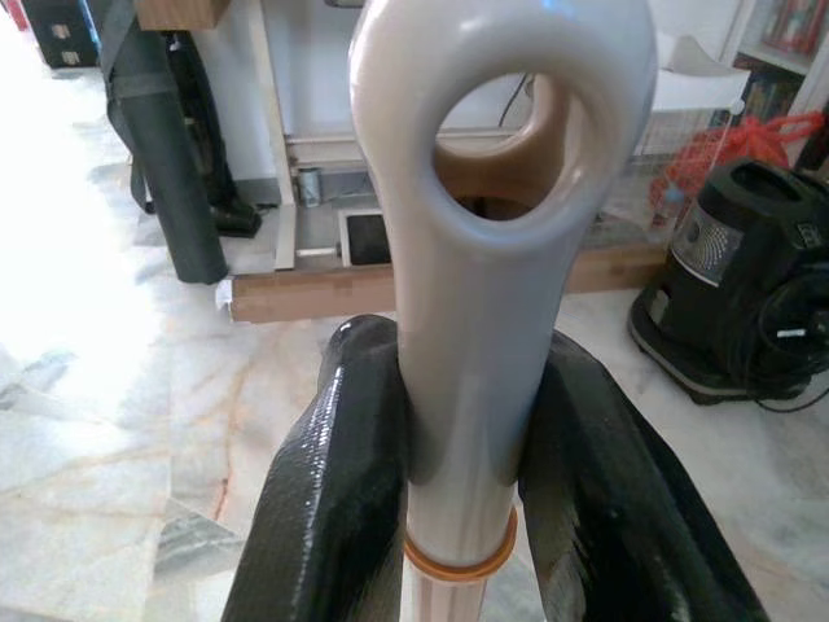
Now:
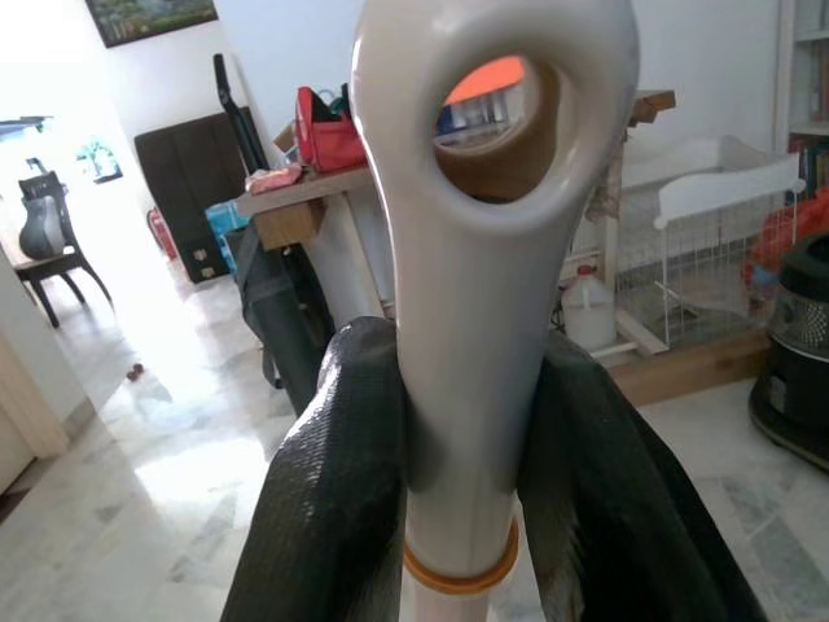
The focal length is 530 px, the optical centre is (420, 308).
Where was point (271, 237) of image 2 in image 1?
[151, 13]
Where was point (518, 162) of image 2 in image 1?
on the gripper
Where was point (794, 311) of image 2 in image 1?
[700, 232]
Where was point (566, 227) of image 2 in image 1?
on the gripper
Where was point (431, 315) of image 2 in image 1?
moved
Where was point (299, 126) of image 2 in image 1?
out of view
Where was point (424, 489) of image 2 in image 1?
on the gripper
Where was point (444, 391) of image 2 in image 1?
moved
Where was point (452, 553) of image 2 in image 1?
moved
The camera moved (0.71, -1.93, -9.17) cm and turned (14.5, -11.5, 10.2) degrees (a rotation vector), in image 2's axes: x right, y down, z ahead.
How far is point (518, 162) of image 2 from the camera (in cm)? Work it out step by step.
Match in image 1: it moves with the camera, so can't triangulate
Depth ~ 6.6 cm
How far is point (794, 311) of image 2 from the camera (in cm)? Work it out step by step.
Match in image 1: (700, 232)
Lens distortion: small
Corrected for the turn = (700, 232) rotated by (-14.5, 11.5, -10.2) degrees = (839, 301)
Shift in x = 839 - 794 = 45 px
Pixels from centre = 839 - 420 = 419 px
Depth = (focal length * move right - pixels from centre * move ahead) / shift = (530 * 0.71 - 419 * (-9.17)) / 45 = (376.3 - (-3842.23)) / 45 = 4218.53 / 45 = 93.7 cm
